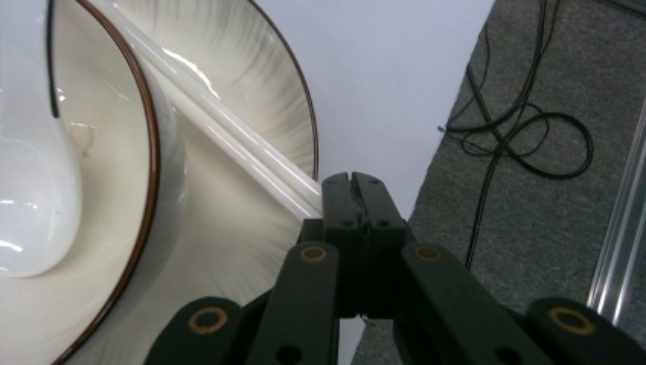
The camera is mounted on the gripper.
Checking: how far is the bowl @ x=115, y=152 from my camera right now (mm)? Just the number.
146
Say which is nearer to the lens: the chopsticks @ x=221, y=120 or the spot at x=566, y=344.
spot at x=566, y=344
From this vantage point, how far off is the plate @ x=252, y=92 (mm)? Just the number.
146
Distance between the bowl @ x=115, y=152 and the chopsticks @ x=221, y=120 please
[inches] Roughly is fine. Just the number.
3
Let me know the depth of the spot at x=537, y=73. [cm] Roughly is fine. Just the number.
86
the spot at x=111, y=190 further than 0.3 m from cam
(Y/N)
N
